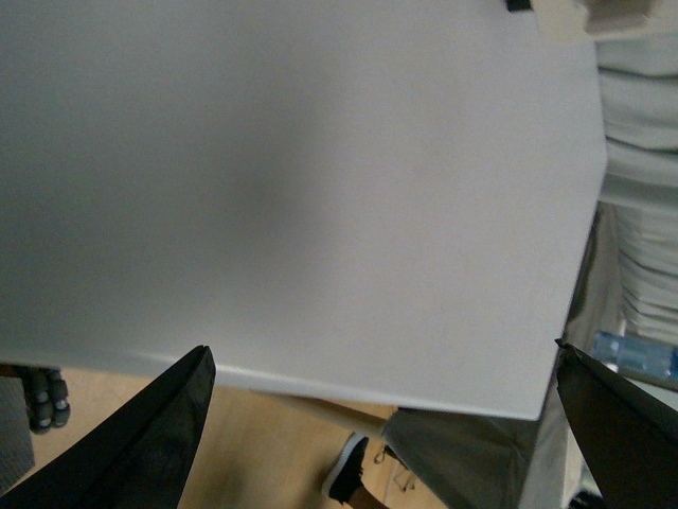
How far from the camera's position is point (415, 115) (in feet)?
0.823

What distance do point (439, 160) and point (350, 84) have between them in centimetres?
10.3

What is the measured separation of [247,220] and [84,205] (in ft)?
0.194

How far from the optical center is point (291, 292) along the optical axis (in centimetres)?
19.4

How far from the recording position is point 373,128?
0.222m

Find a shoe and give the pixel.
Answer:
(348,484)

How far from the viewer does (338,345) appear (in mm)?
227

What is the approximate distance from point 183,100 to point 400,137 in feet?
0.445

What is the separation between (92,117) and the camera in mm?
122

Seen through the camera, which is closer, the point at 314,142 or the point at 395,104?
the point at 314,142

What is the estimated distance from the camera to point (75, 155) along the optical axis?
0.396ft

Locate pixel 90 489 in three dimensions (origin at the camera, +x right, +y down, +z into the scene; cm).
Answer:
(-3.6, 3.3, 6.0)

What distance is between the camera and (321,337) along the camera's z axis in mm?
215

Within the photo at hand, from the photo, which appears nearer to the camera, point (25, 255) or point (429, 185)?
point (25, 255)

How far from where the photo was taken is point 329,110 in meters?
0.194

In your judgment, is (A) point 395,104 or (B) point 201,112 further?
(A) point 395,104

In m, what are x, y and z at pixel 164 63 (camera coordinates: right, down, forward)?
(-0.056, -0.063, 0.134)

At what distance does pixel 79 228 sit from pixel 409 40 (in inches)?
7.65
